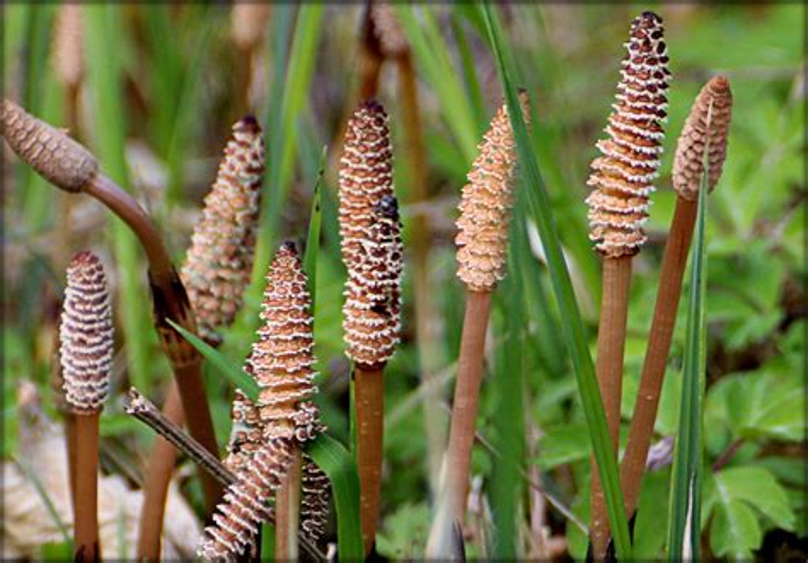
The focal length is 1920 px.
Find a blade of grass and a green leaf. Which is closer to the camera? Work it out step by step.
Blade of grass: pixel (118, 169), depth ≈ 36.5 cm
Green leaf: pixel (314, 232), depth ≈ 24.2 cm
Comparison: 24.2 < 36.5
Closer to the camera: green leaf
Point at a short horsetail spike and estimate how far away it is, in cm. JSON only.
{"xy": [370, 237], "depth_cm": 23.0}
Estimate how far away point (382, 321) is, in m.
0.232
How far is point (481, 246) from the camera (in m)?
0.232
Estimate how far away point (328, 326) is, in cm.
33.9
